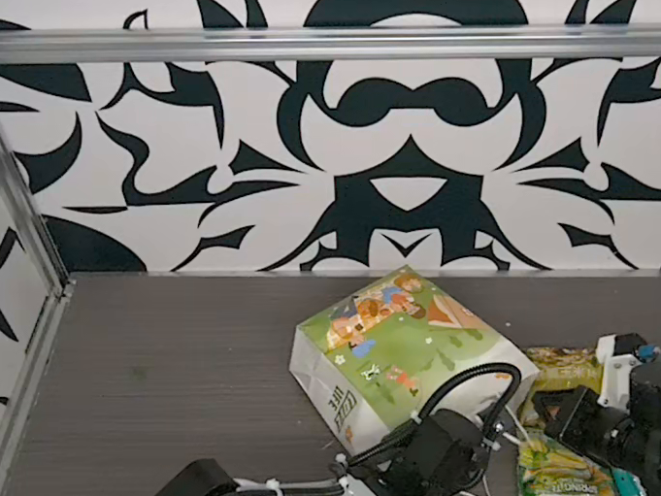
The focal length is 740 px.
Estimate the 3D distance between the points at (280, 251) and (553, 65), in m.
0.52
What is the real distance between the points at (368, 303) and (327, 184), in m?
0.24
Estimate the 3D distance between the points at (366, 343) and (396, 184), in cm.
30.5
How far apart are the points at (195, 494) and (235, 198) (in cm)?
73.7
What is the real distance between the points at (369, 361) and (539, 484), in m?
0.28
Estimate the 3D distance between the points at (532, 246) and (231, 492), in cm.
83.6
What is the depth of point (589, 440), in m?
0.77
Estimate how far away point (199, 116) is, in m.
1.06
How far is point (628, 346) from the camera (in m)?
0.82
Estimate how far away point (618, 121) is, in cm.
106.6
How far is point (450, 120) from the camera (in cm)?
107.0
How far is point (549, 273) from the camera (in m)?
1.28
